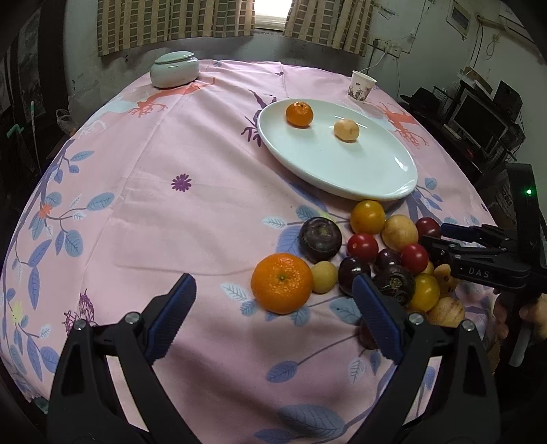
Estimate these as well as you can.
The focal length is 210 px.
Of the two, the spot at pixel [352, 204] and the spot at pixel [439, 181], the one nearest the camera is the spot at pixel [352, 204].
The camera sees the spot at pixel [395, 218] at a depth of 20.1 cm.
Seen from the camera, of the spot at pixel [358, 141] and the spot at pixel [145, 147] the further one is the spot at pixel [358, 141].
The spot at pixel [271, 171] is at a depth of 24.2 cm.
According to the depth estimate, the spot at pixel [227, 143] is 27.5 cm from the camera.
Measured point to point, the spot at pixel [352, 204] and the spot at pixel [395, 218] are 5.9 cm apart.
